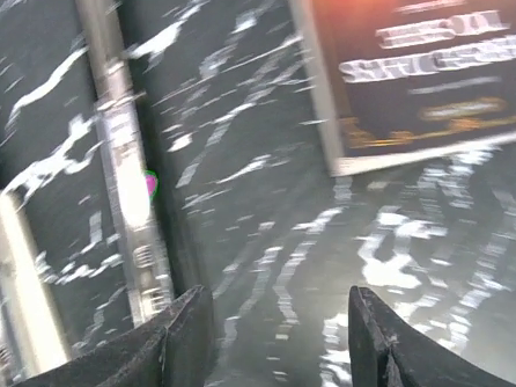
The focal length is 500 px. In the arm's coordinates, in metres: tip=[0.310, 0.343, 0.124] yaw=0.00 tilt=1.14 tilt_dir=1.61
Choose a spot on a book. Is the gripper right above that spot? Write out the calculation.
Book: at (441, 46)
Going straight down, the gripper lands at: (306, 330)
Gap right in the image ≈ 0.078 m
Gap up in the image ≈ 0.151 m
Image right, in the arm's axes = (cos(yaw), sin(yaw)) = (cos(0.00), sin(0.00)) = (1.000, 0.000)
Image up, in the arm's axes = (-sin(yaw), cos(yaw)) = (0.000, 1.000)
Move = gap right × image right + gap up × image up = 0.078 × (1.000, 0.000) + 0.151 × (0.000, 1.000) = (0.078, 0.151) m
Target = tip + move = (0.310, 0.343) + (0.078, 0.151) = (0.388, 0.494) m
Distance to move = √(0.078² + 0.151²) = 0.170 m
Lined up (within 0.02 m)? 0.170 ≥ 0.02, so no
